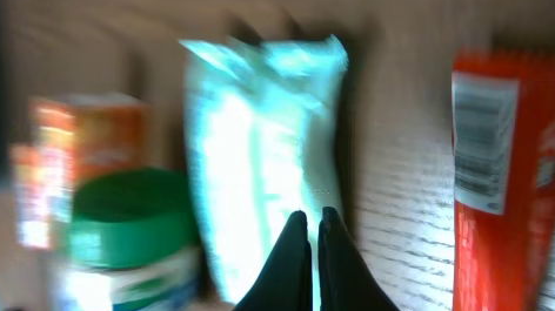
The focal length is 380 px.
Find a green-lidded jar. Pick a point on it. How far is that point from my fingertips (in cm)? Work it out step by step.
Where the fingertips would meet: at (306, 242), depth: about 9.5 cm
Green-lidded jar: at (131, 251), depth: about 17.1 cm
Ahead = object depth - fingertip depth = 17.1 - 9.5 = 7.6 cm
Right of the fingertips: about -7.9 cm
Down from the fingertips: about 3.3 cm
Straight-line distance = sqrt(ahead^2 + right^2 + down^2) = sqrt(7.6^2 + (-7.9)^2 + 3.3^2) = 11.4 cm
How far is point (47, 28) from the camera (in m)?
0.36
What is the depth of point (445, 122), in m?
0.12
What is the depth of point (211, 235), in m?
0.17
